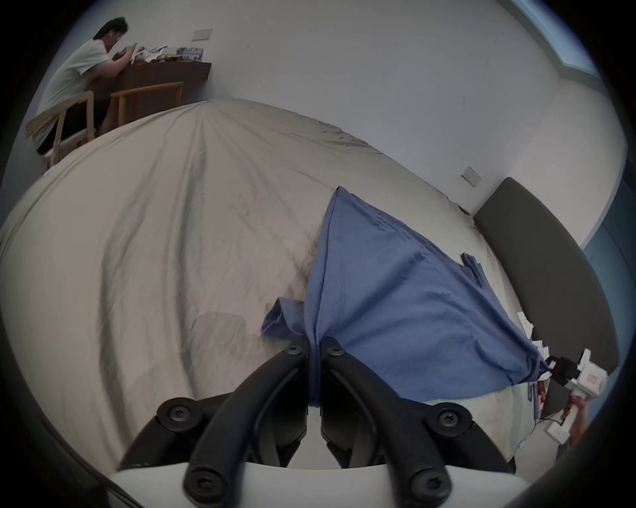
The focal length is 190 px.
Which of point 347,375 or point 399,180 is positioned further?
point 399,180

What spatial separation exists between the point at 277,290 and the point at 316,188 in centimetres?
26.3

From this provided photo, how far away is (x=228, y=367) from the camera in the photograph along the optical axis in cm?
13.2

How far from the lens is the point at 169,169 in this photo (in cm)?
24.9

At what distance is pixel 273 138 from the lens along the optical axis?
502 mm

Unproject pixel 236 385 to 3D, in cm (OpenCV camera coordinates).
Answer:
(-6.9, 11.1, 12.5)

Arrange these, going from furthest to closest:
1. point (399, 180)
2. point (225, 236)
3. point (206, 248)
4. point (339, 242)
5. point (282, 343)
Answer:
point (399, 180)
point (339, 242)
point (225, 236)
point (206, 248)
point (282, 343)

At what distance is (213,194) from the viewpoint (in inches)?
10.03

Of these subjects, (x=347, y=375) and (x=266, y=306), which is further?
(x=266, y=306)

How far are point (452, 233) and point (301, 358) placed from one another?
30.16 inches

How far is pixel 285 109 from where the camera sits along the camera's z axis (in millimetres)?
946

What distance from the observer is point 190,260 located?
0.584 ft

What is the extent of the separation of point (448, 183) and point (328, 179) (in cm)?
117.2

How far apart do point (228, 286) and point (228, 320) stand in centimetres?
3.7

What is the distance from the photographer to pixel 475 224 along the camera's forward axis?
1090mm

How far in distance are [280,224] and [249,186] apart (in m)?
0.105

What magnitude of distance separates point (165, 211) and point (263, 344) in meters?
0.215

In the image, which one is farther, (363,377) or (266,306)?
(266,306)

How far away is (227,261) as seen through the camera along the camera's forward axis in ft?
0.648

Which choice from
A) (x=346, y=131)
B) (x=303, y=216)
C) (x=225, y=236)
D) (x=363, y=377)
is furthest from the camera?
(x=346, y=131)

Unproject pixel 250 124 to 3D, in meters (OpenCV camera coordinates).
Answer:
(-0.245, -0.471, 0.543)

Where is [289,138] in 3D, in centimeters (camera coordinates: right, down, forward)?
(-9.8, -39.8, 55.7)

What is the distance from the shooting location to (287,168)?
0.396m
